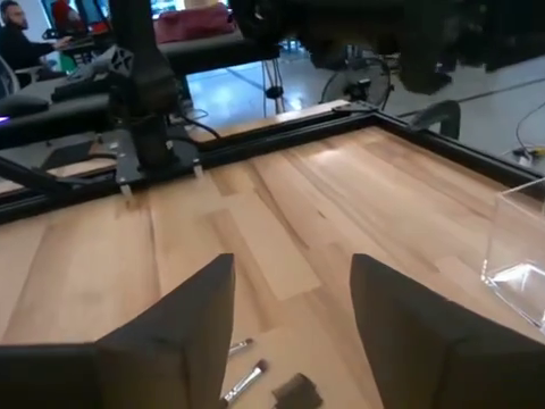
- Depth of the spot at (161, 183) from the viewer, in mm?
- 539 mm
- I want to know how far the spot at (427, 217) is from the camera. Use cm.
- 38.5 cm
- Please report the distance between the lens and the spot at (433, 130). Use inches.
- 21.3 in
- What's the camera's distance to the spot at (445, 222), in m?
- 0.376 m
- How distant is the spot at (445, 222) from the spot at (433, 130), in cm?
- 21.5 cm
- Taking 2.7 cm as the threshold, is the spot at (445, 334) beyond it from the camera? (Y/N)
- Y
